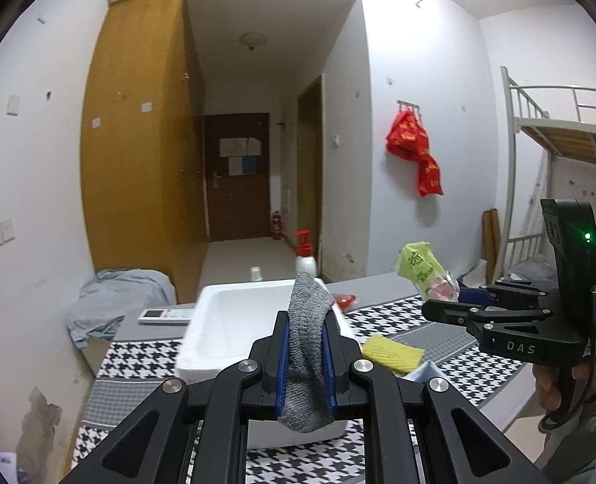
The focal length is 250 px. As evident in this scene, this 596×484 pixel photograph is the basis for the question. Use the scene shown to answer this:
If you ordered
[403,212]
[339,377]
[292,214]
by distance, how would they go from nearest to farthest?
[339,377] → [403,212] → [292,214]

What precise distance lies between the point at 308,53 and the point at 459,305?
9.902ft

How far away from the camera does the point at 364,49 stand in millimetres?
1282

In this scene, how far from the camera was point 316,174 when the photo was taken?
2.690m

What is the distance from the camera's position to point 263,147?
3752mm

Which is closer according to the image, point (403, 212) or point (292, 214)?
point (403, 212)

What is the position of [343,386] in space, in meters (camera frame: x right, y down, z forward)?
(0.013, 0.043, 0.064)

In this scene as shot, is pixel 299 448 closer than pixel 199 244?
Yes

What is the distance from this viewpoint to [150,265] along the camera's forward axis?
1.350 m

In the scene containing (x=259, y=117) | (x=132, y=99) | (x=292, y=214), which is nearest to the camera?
(x=132, y=99)

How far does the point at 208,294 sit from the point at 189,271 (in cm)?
183.7

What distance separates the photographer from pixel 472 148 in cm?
166.0

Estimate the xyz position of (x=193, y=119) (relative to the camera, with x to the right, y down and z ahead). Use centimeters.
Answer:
(-117.2, -138.0, 237.2)

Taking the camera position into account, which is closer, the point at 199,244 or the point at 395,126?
the point at 395,126

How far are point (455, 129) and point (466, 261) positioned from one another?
121.2 cm

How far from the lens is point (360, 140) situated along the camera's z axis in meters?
1.559

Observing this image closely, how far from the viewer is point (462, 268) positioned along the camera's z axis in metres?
1.966

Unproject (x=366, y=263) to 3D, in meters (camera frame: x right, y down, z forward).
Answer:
(0.468, 0.144, 1.648)

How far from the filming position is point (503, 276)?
1.240 m

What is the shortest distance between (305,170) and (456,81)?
1.977m

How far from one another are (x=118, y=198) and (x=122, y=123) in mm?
456

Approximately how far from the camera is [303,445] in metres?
0.239

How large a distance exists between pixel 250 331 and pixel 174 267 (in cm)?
133.3
